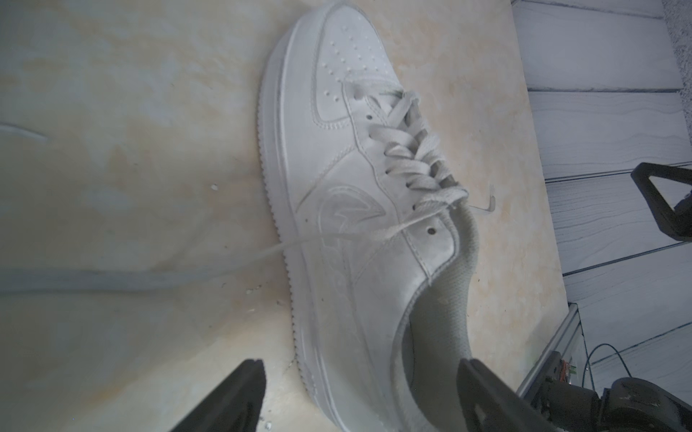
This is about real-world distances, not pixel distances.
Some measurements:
Operator: how far away is pixel (572, 93) from pixel (339, 400)
Say it as you would aloud.
Robot: Seventy-four centimetres.
Operator: how far away is pixel (619, 306) from the camera in this shot
Say it as you would aloud.
Robot: Fifty-four centimetres.
Operator: Estimate the true distance between pixel (184, 196) and pixel (572, 268). Say it as you would aloud.
Robot: Seventy-seven centimetres.
